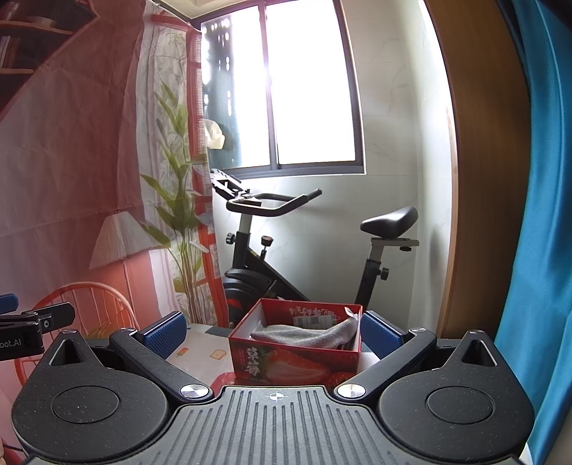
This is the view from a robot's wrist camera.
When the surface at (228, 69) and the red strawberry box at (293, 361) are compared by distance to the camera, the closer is the red strawberry box at (293, 361).
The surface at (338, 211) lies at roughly 132.7 cm from the camera.
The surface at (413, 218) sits 88.5 cm from the camera.
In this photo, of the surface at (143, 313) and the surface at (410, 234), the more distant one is the surface at (410, 234).
